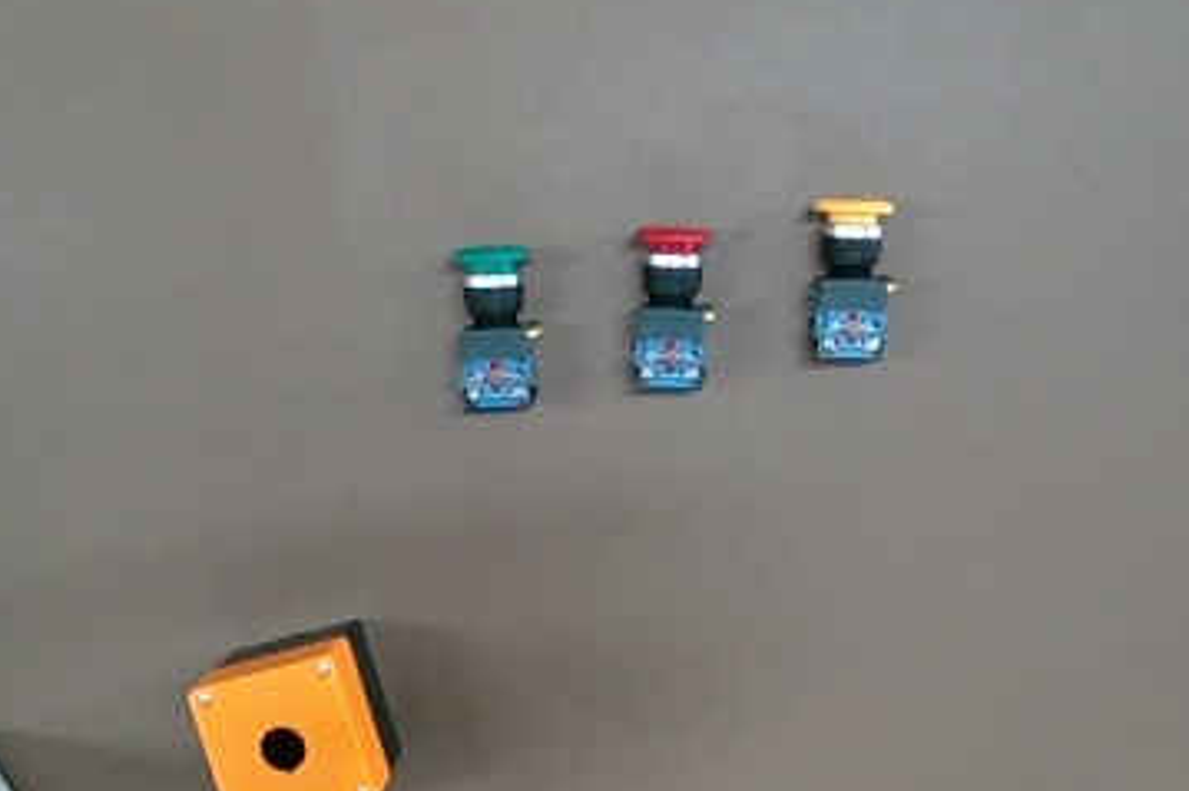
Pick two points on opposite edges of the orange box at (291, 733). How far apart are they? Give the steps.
Real size ≈ 8.7 cm
Opposite edges: (210, 760), (386, 703)
Size in the image = √((386 − 210)² + (760 − 703)²) = 185 px
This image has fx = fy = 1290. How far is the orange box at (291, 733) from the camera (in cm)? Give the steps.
Depth = focal length × real size / size in the image = 1290 × 8.7 / 185 = 60.7 cm
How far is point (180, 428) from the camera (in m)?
0.649
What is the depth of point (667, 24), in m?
0.627
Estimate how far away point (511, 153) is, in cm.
63.4
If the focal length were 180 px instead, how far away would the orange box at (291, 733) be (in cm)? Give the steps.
Depth = focal length × real size / size in the image = 180 × 8.7 / 185 = 8.5 cm
